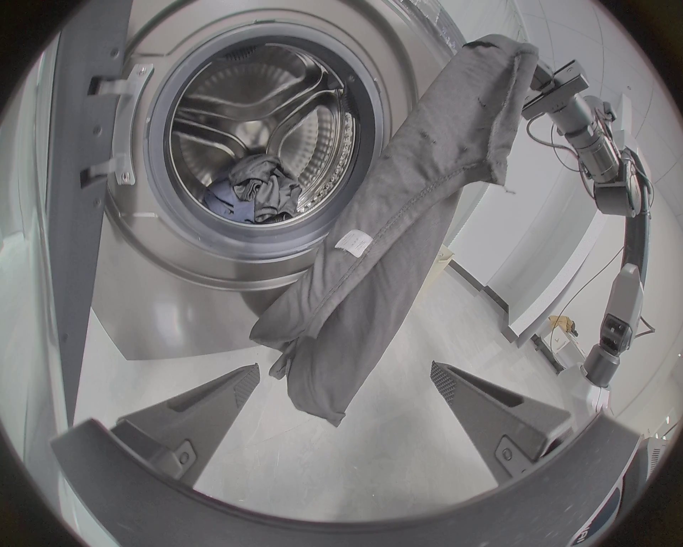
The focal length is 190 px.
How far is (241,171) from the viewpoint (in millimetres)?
330

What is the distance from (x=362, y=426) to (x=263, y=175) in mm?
636

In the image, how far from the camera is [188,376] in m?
0.306

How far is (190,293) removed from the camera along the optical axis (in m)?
0.243

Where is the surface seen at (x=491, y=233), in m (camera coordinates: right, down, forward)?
(1.810, -0.473, 1.826)

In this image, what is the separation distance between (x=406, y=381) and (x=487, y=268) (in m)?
2.124

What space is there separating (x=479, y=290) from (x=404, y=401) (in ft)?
7.138

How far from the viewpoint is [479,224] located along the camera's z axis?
191.4 centimetres

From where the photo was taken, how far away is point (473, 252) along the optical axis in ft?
6.610

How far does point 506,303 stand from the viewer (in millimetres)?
1840

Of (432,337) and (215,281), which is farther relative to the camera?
(432,337)

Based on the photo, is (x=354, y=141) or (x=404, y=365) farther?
(x=404, y=365)

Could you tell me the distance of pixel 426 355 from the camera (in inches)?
27.77

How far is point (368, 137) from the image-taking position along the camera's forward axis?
0.255 metres

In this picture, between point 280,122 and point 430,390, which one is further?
point 430,390

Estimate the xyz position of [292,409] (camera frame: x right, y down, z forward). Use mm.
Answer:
(-115, 319, 363)

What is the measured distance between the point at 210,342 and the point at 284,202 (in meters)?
0.344

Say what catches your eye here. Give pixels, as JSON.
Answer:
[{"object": "garment", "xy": [385, 236]}]
